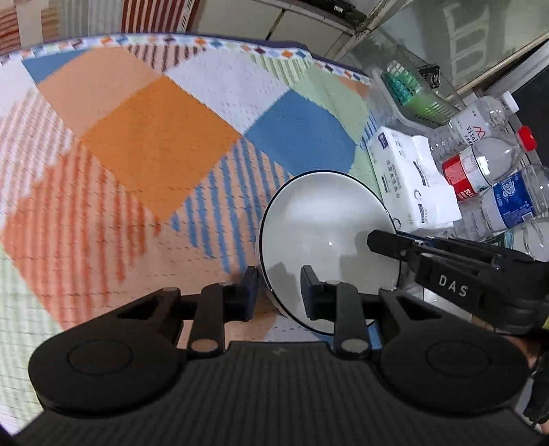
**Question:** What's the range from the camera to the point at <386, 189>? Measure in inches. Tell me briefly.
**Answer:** Somewhere near 12 inches.

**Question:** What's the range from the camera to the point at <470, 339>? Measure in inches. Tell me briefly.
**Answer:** Somewhere near 2 inches.

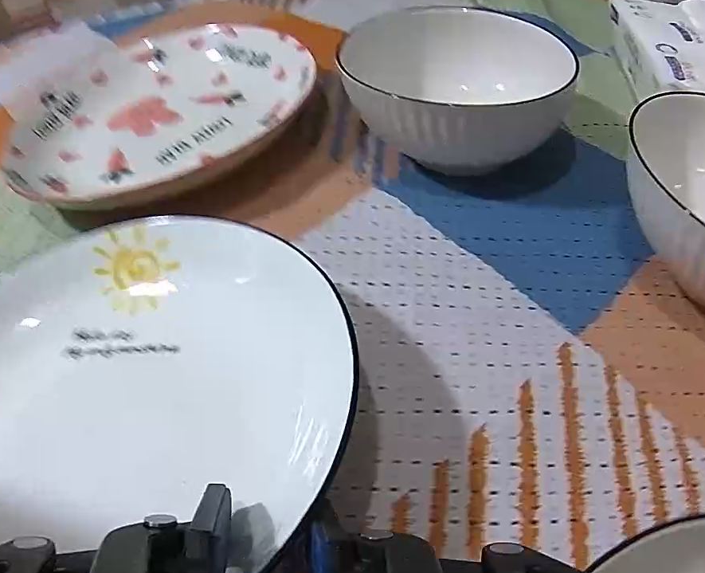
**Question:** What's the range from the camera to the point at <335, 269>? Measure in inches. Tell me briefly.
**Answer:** Somewhere near 10 inches.

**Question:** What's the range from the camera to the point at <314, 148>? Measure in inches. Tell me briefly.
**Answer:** Somewhere near 13 inches.

